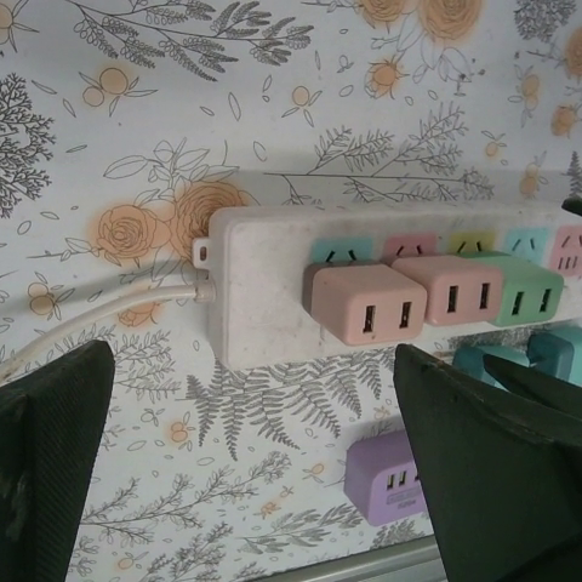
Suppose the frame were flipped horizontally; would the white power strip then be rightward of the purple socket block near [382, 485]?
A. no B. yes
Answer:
B
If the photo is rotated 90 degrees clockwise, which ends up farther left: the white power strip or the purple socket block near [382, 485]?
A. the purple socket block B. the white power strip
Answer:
A
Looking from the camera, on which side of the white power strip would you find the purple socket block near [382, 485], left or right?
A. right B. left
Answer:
A
